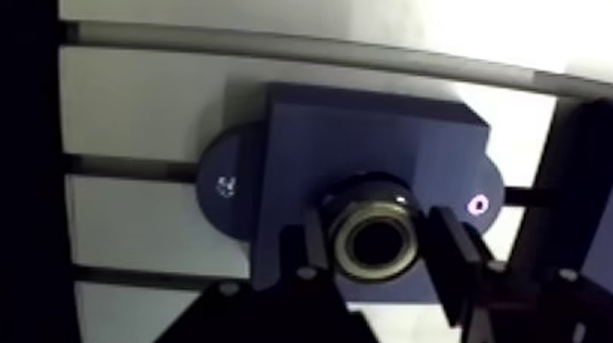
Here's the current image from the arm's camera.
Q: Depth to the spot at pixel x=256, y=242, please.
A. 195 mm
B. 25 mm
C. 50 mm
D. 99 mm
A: A. 195 mm
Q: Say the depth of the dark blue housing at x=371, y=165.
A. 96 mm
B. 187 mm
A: B. 187 mm
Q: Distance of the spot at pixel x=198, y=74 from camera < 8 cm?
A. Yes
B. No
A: B. No
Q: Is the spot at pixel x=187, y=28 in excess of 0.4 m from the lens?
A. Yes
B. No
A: B. No
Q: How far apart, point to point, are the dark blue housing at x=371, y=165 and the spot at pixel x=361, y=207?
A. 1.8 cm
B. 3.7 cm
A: A. 1.8 cm
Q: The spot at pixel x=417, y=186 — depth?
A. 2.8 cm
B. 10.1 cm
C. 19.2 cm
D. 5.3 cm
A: C. 19.2 cm
